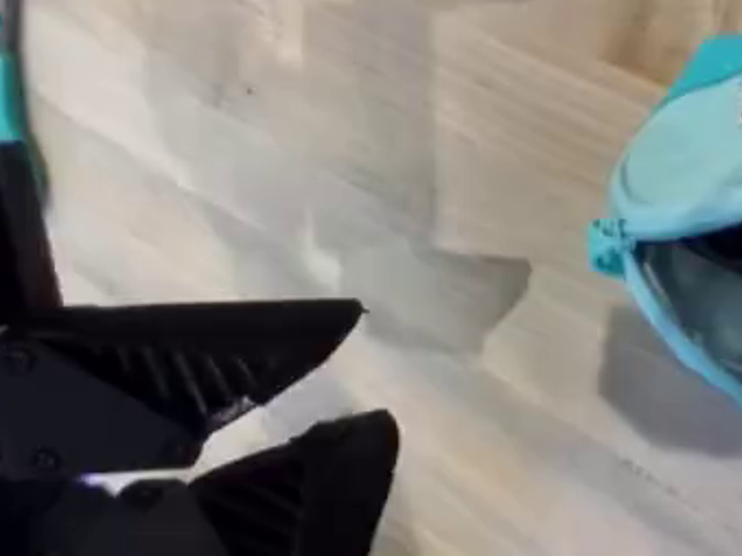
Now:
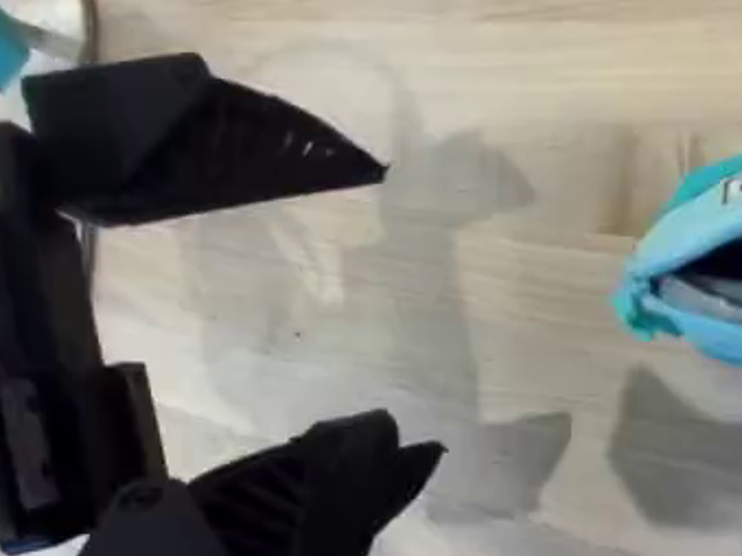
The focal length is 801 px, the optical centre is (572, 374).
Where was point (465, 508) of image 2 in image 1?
[409, 333]
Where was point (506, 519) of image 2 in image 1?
[450, 357]
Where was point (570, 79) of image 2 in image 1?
out of view
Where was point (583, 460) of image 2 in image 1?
[536, 318]
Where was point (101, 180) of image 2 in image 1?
out of view
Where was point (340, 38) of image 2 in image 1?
out of view
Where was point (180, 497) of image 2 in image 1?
on the gripper
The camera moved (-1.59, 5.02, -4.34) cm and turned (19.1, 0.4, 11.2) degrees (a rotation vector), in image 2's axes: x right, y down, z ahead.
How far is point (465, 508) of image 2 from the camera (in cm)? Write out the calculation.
Same point in image 1: (409, 333)
Lens distortion: small
With the camera's turn undone = (409, 333) rotated by (-19.1, -0.4, -11.2) degrees = (417, 640)
Disparity in y = 640 - 508 = 132 px
Pixels from centre = 640 - 374 = 266 px
Depth = (focal length × move down - pixels from centre × move ahead) / disparity = (801 × 5.02 - 266 × (-4.34)) / 132 = (4021.02 - (-1154.44)) / 132 = 5175.46 / 132 = 39.2 cm
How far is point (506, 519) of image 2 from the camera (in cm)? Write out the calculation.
Same point in image 1: (450, 357)
Lens distortion: small
With the camera's turn undone = (450, 357) rotated by (-19.1, -0.4, -11.2) degrees = (464, 658)
Disparity in y = 658 - 519 = 139 px
Pixels from centre = 658 - 374 = 284 px
Depth = (focal length × move down - pixels from centre × move ahead) / disparity = (801 × 5.02 - 284 × (-4.34)) / 139 = (4021.02 - (-1232.56)) / 139 = 5253.58 / 139 = 37.8 cm
